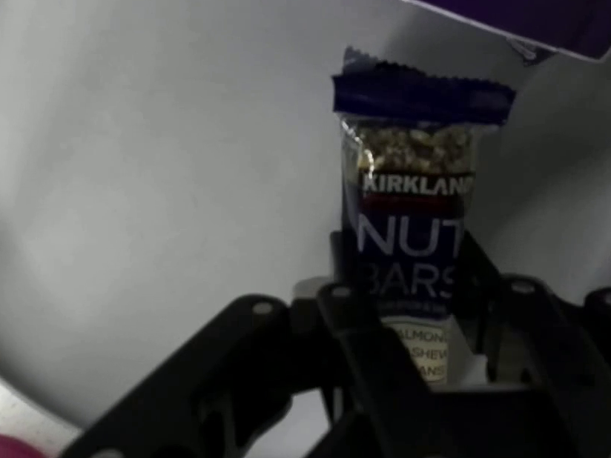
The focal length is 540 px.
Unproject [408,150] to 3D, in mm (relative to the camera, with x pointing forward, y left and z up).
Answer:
(134, -26, 19)

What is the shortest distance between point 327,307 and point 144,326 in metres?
0.12

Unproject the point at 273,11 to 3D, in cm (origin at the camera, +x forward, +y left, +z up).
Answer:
(16.8, 1.0, 6.9)

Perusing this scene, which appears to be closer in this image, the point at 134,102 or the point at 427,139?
the point at 427,139

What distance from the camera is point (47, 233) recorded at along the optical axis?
0.20 meters

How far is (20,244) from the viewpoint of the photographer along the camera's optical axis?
19.9 cm

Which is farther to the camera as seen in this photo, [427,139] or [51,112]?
[51,112]

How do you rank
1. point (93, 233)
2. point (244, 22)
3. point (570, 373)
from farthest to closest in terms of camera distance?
point (93, 233)
point (244, 22)
point (570, 373)

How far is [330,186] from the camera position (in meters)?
0.19

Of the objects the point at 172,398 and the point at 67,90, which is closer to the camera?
the point at 172,398

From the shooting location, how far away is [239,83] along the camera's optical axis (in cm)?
17.7

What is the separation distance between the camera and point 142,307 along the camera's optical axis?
0.21m

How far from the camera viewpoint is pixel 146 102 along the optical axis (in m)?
0.18

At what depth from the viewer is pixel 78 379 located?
0.716 feet

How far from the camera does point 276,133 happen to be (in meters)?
0.18

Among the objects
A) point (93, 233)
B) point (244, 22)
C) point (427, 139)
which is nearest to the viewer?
point (427, 139)

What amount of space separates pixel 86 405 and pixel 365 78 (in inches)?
6.83

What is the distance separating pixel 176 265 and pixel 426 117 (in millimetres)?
115

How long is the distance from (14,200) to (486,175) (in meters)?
0.17

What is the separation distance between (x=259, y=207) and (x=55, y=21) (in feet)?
0.29

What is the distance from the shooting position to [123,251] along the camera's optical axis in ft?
0.66

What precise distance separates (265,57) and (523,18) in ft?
0.26

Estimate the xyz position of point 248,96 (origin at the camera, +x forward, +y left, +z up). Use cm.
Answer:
(17.9, 1.9, 4.4)
